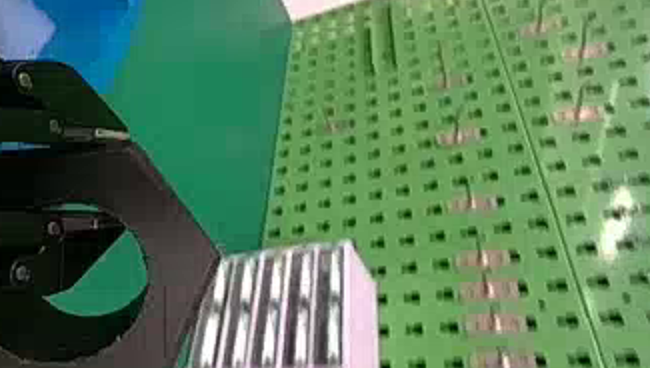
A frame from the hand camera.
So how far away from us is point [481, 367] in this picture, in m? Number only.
0.585
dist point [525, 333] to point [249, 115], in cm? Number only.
60.4
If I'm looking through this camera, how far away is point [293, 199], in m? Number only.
0.866
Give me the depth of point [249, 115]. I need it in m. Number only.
0.864
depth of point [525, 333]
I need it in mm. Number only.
593
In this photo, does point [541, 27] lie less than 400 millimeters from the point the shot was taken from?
nope
